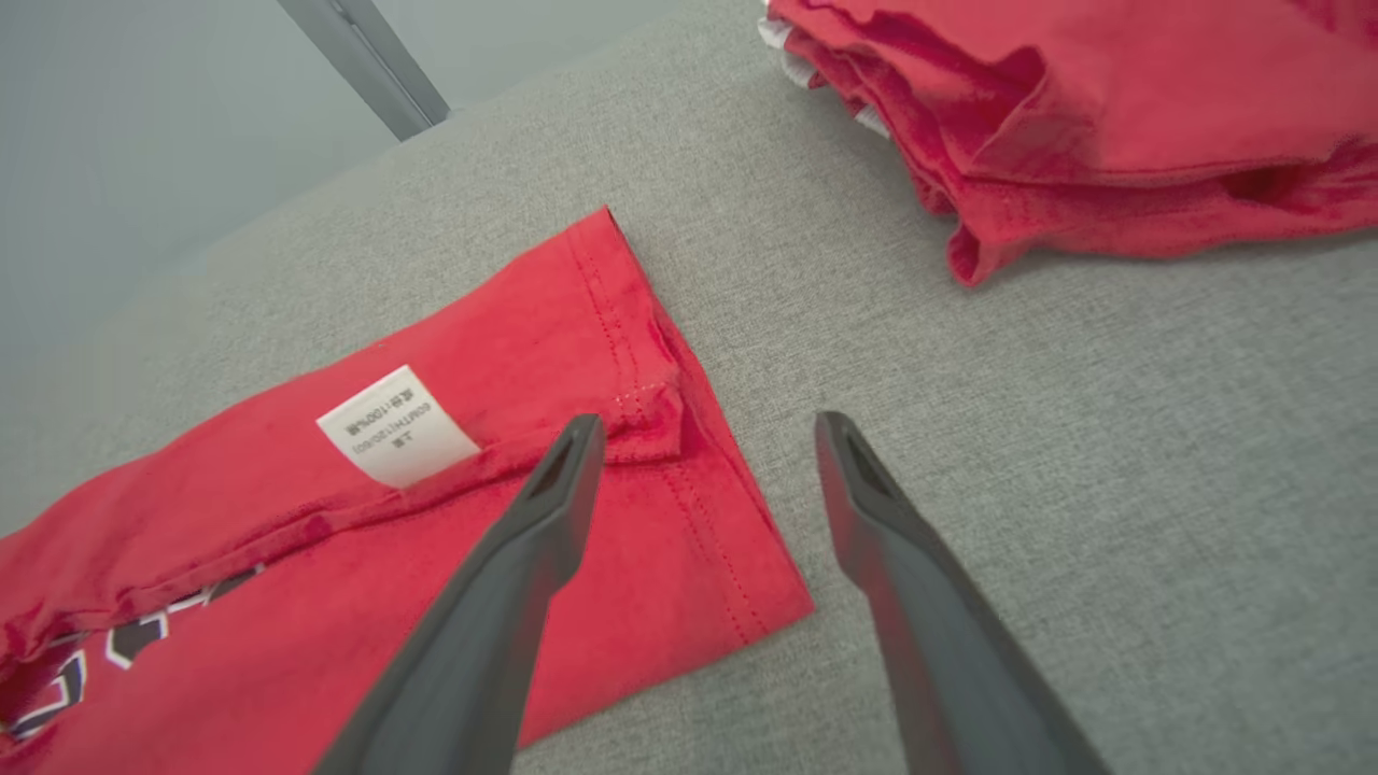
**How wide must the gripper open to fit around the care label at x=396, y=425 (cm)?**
About 2.7 cm

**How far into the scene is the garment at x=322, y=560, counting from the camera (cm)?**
About 16.2 cm

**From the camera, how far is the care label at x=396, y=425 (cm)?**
About 13.7 cm

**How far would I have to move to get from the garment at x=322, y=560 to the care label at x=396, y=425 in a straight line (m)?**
About 0.063 m

